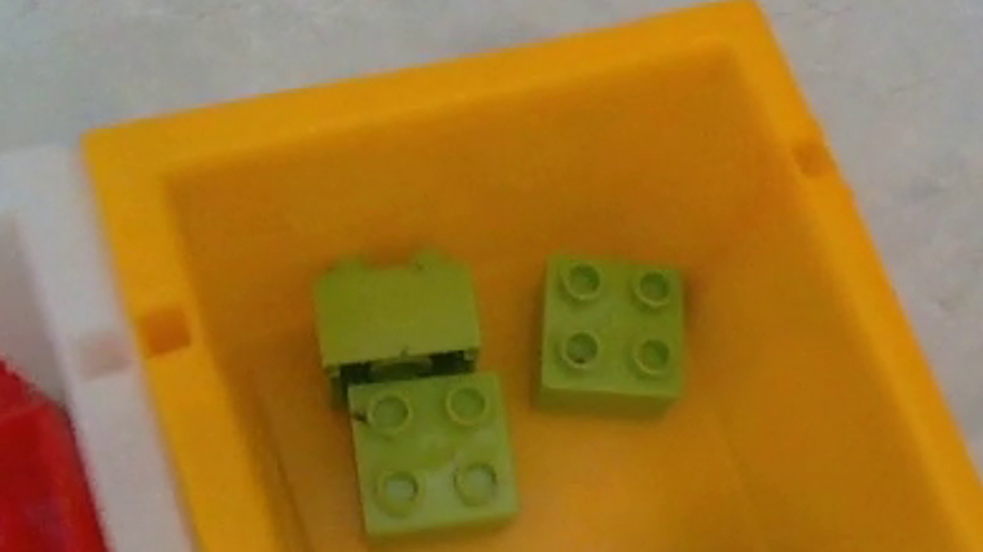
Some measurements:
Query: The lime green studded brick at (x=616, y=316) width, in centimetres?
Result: roughly 3.1 centimetres
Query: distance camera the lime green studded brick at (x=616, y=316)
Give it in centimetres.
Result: roughly 21.9 centimetres
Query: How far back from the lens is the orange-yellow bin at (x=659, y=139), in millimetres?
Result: roughly 194 millimetres
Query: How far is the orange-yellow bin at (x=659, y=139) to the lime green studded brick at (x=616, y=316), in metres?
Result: roughly 0.042 metres
